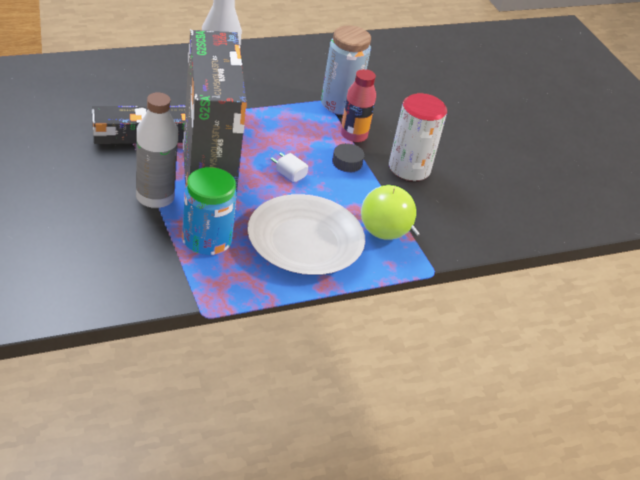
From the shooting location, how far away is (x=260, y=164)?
1503 mm

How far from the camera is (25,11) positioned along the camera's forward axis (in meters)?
2.52

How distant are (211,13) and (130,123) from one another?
0.20 metres

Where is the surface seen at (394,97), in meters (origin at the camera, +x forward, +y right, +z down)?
(1.691, 0.127, -0.242)

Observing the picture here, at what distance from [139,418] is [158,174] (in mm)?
956

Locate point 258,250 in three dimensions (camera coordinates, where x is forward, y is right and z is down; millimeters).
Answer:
(1335, -83, 14)

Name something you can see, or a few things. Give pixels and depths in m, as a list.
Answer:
- plug [291,167]: 1.471 m
- box [214,103]: 1.256 m

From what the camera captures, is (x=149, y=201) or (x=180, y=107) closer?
(x=149, y=201)

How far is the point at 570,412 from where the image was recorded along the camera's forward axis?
2.35 meters

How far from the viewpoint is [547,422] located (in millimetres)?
2319

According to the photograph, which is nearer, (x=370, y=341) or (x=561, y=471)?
(x=561, y=471)

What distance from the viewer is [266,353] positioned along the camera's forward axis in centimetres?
235.5

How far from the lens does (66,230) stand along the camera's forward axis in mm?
1343

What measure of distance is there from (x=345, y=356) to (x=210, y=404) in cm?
35.6

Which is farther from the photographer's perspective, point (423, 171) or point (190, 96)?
point (423, 171)

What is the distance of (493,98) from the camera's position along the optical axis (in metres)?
1.73

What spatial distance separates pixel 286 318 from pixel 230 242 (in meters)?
1.11

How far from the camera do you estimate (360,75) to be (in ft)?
4.98
